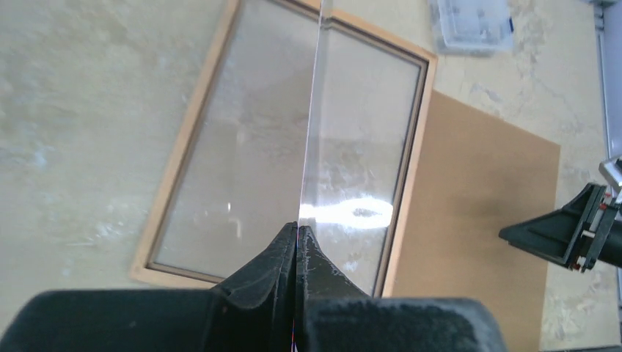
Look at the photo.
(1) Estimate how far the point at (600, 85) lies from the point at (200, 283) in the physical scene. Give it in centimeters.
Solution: 85.7 cm
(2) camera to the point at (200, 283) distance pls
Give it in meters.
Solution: 0.389 m
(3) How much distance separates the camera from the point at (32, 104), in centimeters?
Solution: 36.3 cm
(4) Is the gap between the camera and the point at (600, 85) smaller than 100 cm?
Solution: yes
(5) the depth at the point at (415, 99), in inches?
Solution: 20.3 in
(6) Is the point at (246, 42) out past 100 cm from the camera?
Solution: no
